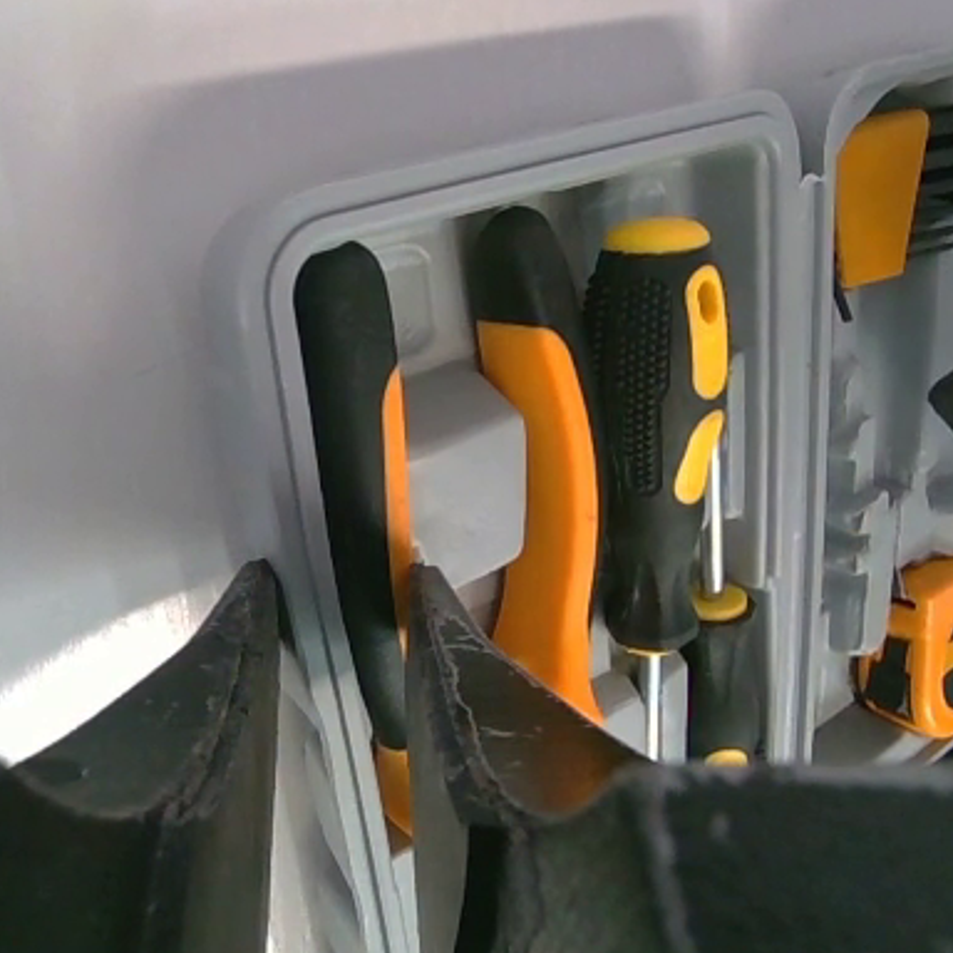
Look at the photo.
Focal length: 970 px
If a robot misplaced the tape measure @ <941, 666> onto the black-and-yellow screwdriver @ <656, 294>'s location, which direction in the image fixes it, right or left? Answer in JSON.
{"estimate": "right"}
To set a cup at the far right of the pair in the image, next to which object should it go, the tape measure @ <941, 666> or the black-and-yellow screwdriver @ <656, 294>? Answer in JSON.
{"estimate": "the tape measure"}
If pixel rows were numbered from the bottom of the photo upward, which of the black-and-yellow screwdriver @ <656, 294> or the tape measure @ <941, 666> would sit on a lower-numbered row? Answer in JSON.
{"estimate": "the tape measure"}
